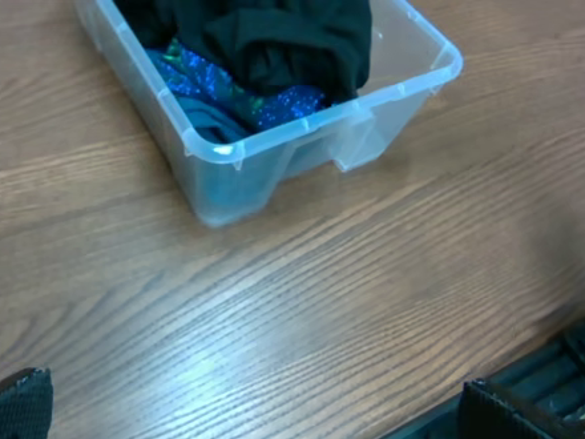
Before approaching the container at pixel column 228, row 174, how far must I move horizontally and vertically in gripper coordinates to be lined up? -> Move the gripper 2.3cm to the left and 3.2cm down.
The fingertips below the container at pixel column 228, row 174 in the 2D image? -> Yes.
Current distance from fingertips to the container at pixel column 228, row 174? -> It measures 26.1cm.
